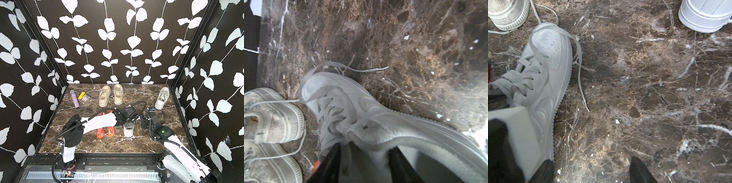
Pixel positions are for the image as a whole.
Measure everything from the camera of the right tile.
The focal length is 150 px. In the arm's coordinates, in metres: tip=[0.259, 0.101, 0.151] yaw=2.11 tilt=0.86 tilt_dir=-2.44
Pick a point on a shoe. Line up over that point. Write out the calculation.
Shoe: pixel (545, 64)
Where the gripper would land: (607, 153)
Error right in the image: about -0.080 m
Error up in the image: about 0.111 m
Image right, in the arm's axes = (cos(yaw), sin(yaw)) = (cos(2.11), sin(2.11)) = (-0.513, 0.858)
Image up, in the arm's axes = (-sin(yaw), cos(yaw)) = (-0.858, -0.513)
Move = error right * image right + error up * image up = -0.080 * (-0.513, 0.858) + 0.111 * (-0.858, -0.513) = (-0.054, -0.126) m
Target = tip + move = (0.259, 0.101) + (-0.054, -0.126) = (0.205, -0.025) m
Distance to move = sqrt((-0.054)^2 + (-0.126)^2) = 0.137 m
Lined up before moving (within 0.02 m)? 0.137 >= 0.02, so no
